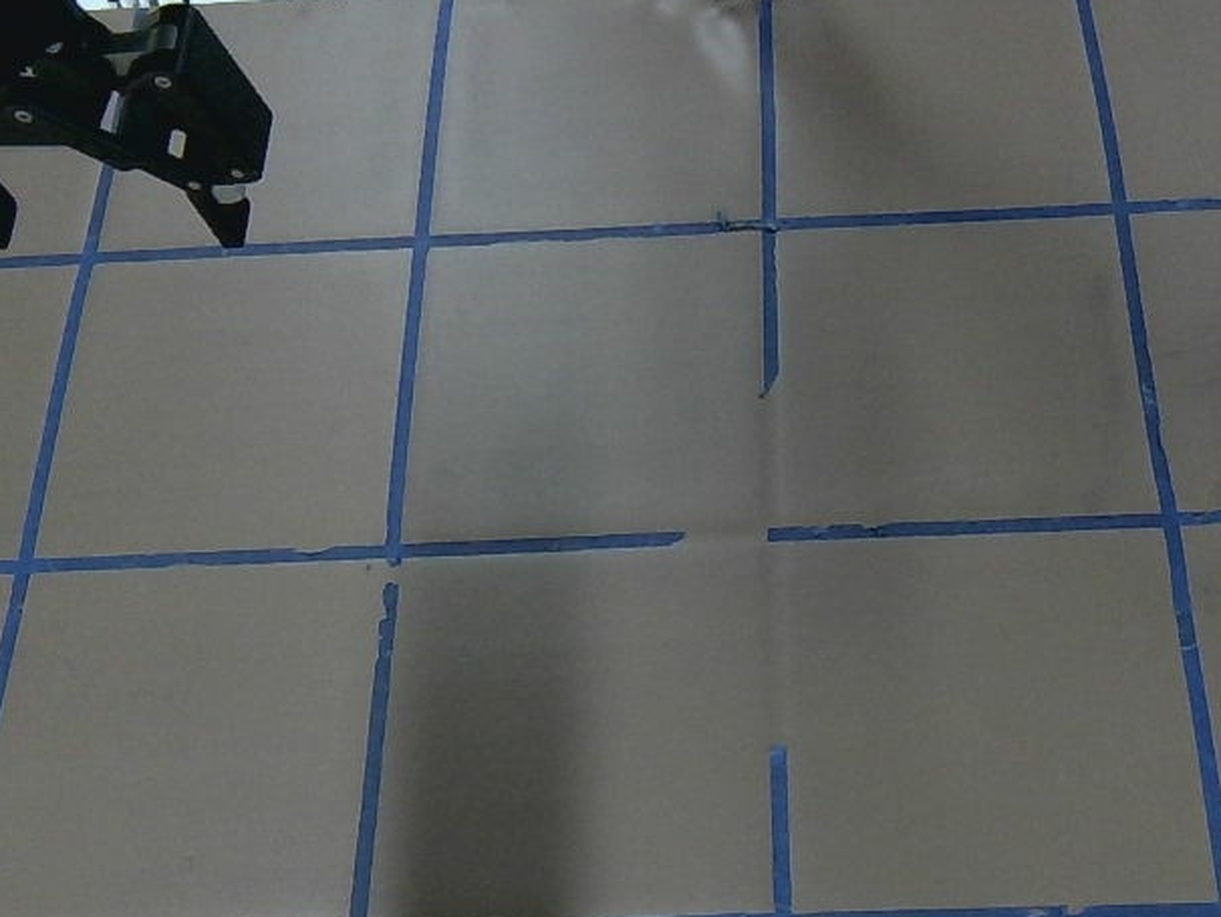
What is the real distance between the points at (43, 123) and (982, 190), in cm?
67.2
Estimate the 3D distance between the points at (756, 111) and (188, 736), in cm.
58.2
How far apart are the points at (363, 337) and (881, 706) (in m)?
0.43
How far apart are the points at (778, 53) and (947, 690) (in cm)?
50.5
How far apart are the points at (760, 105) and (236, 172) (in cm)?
61.1
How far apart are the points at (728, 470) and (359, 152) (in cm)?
38.7
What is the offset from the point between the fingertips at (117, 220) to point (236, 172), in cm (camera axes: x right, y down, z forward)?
6.5, -0.4, -5.4
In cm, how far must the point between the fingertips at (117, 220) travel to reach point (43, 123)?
8.8
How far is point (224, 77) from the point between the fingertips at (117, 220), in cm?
10.4
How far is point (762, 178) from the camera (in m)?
1.00
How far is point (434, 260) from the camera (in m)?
0.99
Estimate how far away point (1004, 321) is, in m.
0.94
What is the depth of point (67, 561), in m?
0.90
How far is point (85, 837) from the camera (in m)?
0.83
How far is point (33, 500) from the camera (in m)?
0.92
